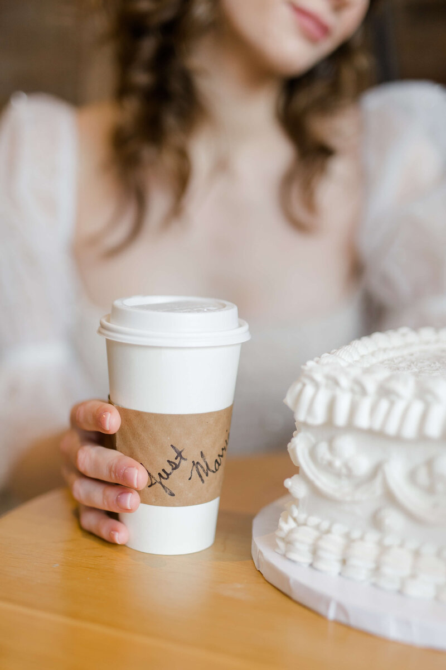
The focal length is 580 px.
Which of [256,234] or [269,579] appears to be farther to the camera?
[256,234]

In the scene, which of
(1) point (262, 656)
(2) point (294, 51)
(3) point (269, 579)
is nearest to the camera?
(1) point (262, 656)

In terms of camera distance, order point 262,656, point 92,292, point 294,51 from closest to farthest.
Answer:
1. point 262,656
2. point 294,51
3. point 92,292

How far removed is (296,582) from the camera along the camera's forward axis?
39 cm

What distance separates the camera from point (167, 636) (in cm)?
35

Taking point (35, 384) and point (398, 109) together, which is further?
point (398, 109)

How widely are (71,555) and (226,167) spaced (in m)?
0.93

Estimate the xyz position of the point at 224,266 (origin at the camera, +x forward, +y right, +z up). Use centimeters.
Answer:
(116, 0, 14)

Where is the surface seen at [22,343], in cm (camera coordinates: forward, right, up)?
(108, -38, -2)

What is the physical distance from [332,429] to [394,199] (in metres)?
0.90

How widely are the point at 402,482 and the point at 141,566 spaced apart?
0.21 m

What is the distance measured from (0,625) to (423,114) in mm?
1200

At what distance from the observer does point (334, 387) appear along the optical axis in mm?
397

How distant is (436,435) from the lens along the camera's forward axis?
36cm

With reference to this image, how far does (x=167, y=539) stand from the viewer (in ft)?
1.52

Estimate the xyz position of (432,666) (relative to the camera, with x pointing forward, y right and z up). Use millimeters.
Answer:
(332, 120, -190)

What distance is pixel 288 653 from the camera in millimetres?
342

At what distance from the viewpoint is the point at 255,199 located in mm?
1210

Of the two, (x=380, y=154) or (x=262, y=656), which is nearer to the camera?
(x=262, y=656)

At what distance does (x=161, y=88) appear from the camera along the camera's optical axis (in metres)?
1.19

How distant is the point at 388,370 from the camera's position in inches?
17.8

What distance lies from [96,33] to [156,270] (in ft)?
2.73

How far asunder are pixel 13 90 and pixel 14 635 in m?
1.81
